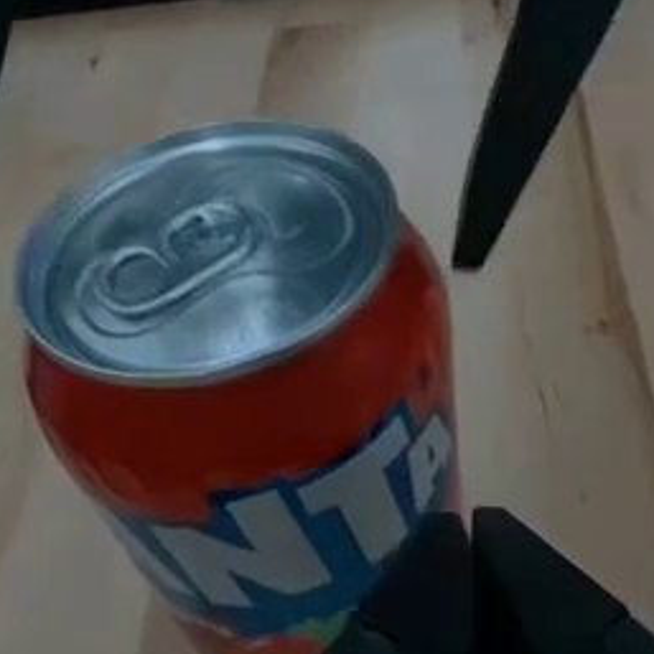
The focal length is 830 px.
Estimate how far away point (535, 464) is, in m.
0.229
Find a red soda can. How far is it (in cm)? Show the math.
Pixel: (237, 306)
Opposite edges: (95, 499), (431, 260)
Size in pixels = sqrt((431 - 95)^2 + (499 - 260)^2) = 412 px
Physical size: about 5.7 cm
Distance = focal length * physical size / size in pixels = 830 * 5.7 / 412 = 11.5 cm
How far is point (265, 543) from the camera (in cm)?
11.2
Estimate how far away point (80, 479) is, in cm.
11.2
